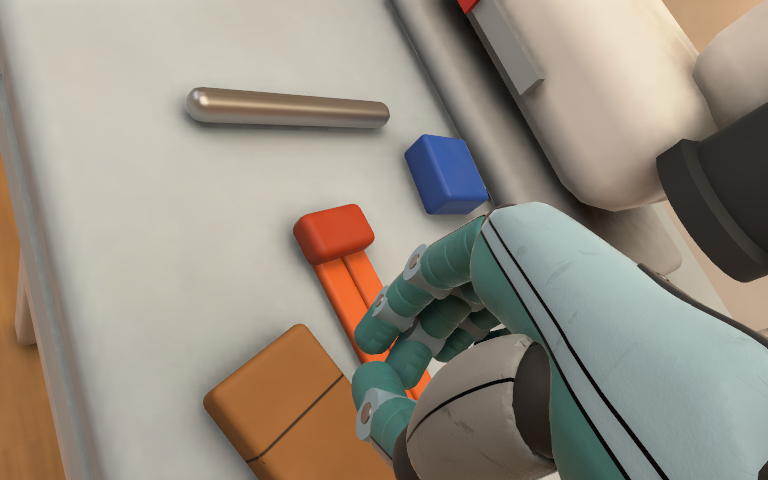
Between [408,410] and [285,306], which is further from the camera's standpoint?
[285,306]

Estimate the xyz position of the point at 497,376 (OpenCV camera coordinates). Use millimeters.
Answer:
(22, 27, 96)

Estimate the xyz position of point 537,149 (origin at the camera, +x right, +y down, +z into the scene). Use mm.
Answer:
(149, -88, 476)

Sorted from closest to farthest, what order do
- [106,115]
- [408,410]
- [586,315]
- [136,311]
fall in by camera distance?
[586,315]
[408,410]
[136,311]
[106,115]

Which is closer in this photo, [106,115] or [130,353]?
[130,353]

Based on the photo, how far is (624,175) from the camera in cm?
39.9

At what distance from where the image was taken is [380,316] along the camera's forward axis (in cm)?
19.2

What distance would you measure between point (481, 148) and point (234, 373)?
29.9 centimetres

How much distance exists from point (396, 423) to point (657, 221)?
531 millimetres

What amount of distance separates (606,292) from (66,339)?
9.33 inches

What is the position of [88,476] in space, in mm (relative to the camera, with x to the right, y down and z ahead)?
(-139, 111, 231)

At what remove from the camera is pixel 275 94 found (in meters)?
0.322

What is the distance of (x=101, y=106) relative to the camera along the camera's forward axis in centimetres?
26.9

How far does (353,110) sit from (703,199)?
0.252 metres

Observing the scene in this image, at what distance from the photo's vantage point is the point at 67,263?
228mm

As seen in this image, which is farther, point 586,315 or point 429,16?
point 429,16

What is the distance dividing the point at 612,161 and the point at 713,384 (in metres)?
0.369

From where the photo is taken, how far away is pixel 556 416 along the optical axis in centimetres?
8.3

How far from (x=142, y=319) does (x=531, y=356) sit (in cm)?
19.6

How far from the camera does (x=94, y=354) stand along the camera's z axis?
0.707 ft

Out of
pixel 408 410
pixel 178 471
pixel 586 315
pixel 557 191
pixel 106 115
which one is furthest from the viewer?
pixel 557 191

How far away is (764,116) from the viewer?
0.326 meters

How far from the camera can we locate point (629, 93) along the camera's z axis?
385 millimetres
